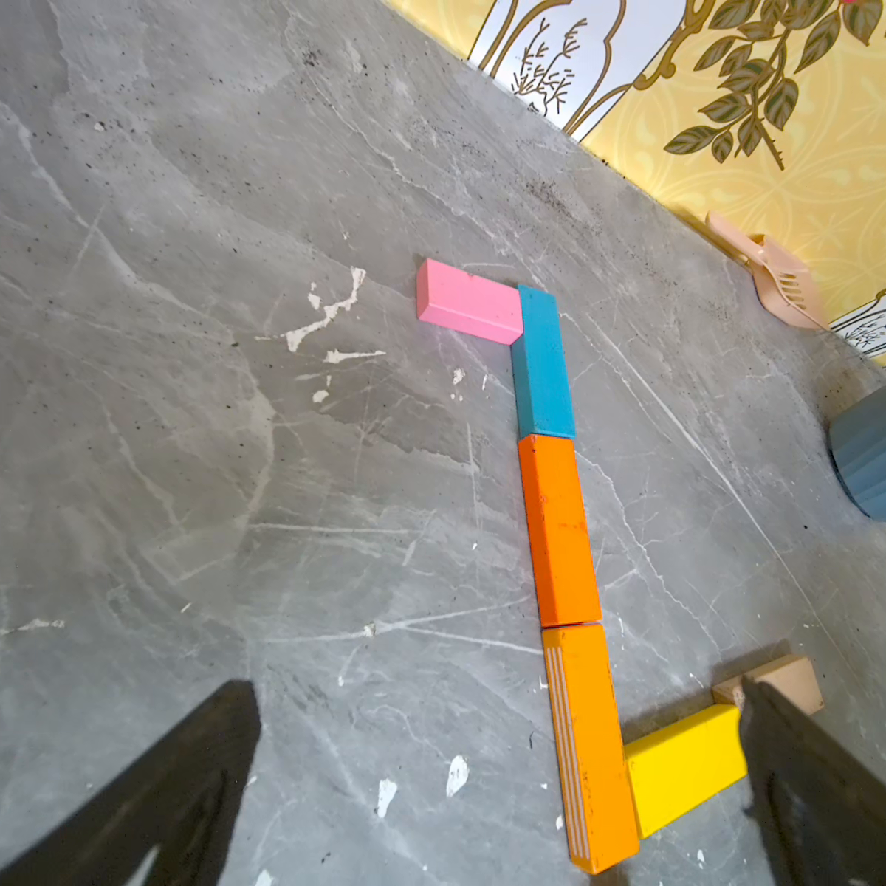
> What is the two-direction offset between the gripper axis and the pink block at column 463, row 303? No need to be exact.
1 inch left, then 1 inch up.
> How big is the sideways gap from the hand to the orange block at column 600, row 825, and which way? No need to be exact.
2 inches right.
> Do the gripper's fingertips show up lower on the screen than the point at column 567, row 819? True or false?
False.
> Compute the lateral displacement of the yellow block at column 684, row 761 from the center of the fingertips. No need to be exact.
4 inches right.
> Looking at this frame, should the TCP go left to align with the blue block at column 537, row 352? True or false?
False.
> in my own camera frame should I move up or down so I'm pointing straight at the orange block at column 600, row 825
Down.
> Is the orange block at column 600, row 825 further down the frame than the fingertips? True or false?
True.
